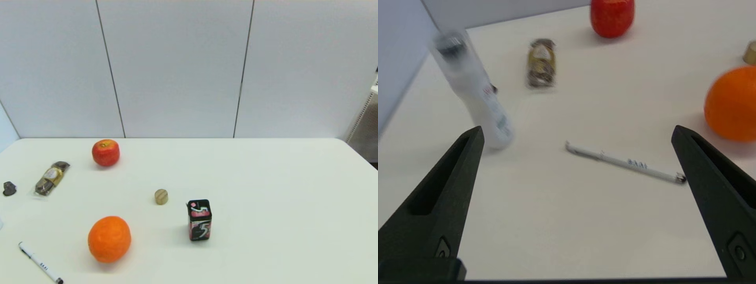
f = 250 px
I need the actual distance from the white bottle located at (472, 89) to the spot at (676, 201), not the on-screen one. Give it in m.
The distance is about 0.231m.
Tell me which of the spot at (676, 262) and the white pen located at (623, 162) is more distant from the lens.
The farther one is the white pen located at (623, 162).
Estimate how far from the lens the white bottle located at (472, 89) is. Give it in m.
Roughly 0.255m.
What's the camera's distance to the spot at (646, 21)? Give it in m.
Roughly 0.477m from the viewpoint.
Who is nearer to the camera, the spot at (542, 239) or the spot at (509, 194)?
Going with the spot at (542, 239).
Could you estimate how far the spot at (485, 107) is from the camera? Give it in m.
It's 0.278m away.
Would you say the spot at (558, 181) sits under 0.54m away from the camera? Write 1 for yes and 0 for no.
1
